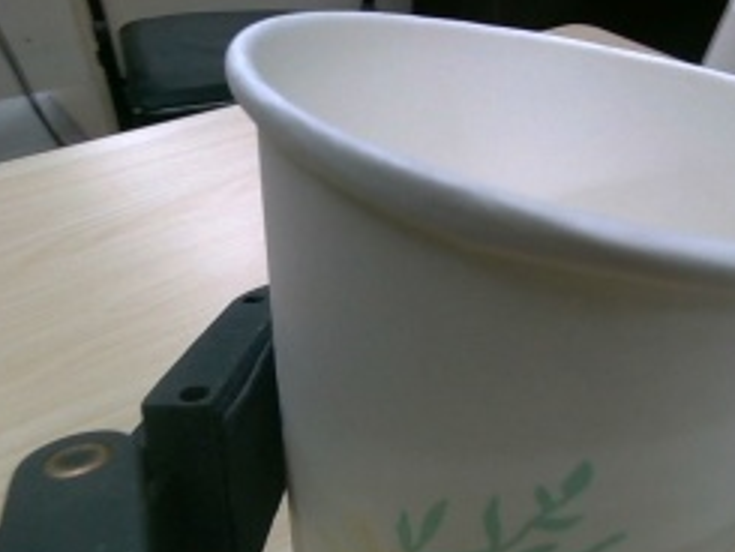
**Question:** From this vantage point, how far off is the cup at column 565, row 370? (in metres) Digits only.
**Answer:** 0.045

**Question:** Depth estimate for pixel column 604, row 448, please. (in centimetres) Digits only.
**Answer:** 4.8

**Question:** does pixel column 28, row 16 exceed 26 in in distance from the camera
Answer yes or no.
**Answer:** Yes.

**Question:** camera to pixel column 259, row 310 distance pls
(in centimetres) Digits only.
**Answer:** 8.8

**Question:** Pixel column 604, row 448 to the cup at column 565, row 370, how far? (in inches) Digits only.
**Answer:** 0.3

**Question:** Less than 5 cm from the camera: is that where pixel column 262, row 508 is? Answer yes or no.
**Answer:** No.

